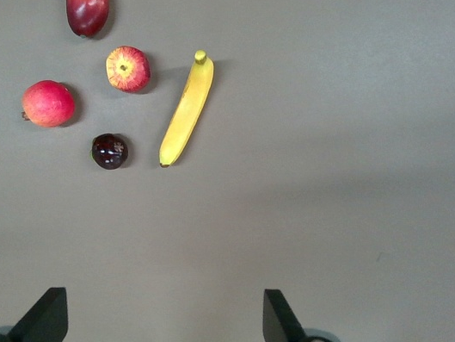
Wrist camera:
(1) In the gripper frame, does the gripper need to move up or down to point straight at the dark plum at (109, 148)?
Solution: up
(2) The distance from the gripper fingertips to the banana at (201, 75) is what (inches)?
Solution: 16.3
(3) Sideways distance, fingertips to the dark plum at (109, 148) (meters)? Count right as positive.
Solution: -0.115
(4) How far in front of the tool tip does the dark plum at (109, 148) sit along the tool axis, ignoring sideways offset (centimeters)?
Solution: 39.1
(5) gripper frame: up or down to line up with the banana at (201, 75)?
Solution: up
